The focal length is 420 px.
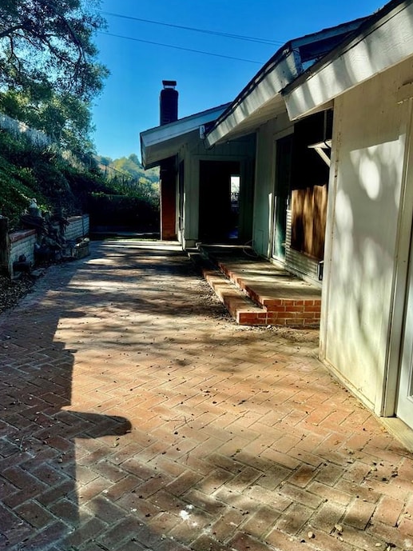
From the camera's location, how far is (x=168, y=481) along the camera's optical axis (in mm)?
2199

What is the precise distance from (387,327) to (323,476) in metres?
1.08

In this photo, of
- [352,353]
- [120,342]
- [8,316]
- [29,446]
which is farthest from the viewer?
[8,316]

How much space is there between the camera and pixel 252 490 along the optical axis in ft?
7.01

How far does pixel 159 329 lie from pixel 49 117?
2680 cm

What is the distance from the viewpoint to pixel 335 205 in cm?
367

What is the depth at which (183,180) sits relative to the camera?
12.1 meters

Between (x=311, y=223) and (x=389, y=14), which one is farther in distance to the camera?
(x=311, y=223)

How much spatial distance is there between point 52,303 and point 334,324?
4141 mm

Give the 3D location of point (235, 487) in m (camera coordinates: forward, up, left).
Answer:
(2.16, -1.11, -0.15)

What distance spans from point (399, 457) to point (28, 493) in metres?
2.06

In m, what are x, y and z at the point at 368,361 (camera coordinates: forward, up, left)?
(3.05, -0.63, -1.20)

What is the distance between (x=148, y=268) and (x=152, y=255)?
2050 millimetres

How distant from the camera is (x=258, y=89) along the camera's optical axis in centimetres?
499

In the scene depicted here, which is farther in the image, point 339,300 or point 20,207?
point 20,207

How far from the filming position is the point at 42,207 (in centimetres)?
1161

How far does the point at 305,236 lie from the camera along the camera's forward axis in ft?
20.1

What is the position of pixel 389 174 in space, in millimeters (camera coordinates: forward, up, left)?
(2770, 670, -1220)

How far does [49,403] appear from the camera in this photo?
10.1 feet

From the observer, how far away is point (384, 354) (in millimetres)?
2819

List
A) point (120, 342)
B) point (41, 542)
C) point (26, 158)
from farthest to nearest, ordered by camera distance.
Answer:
point (26, 158) > point (120, 342) > point (41, 542)

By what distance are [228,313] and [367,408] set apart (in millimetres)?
2802

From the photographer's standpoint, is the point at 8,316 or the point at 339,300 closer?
the point at 339,300
